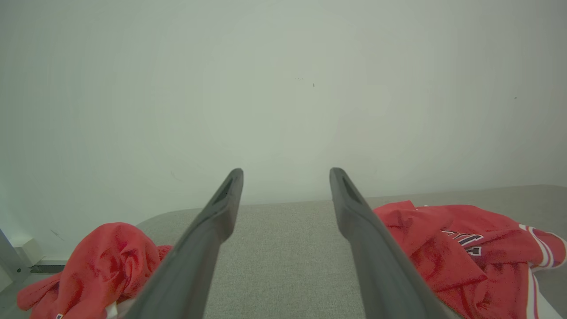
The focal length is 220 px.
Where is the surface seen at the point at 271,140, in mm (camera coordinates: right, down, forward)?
(-33, -79, 598)

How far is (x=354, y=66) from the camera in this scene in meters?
0.535

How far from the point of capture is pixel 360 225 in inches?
3.07

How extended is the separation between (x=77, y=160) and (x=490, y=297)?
0.940 m

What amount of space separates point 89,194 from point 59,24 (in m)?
0.471

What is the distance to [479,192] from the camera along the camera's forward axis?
1.561 ft

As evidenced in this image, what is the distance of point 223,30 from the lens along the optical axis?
502 mm

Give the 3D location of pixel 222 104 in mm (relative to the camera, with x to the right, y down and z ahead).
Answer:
(-162, -170, 562)

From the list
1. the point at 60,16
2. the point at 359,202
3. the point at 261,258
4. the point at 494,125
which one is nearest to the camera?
the point at 359,202

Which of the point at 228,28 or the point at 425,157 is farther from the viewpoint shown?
the point at 425,157

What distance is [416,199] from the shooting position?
0.474 m

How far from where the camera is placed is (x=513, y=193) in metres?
0.465

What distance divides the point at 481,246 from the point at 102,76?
0.845 metres

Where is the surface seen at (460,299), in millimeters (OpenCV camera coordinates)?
(204, 152, 236)

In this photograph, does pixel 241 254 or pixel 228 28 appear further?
pixel 228 28

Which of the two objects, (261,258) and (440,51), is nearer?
(261,258)

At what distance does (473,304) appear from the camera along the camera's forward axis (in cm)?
22.1

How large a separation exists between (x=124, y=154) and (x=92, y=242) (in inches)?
17.71

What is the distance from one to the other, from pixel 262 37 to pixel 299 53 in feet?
0.313

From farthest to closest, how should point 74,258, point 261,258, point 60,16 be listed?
point 60,16 → point 261,258 → point 74,258

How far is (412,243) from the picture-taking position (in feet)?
0.831

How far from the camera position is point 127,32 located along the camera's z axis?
1.628 feet

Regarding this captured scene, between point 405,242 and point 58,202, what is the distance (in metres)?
0.965
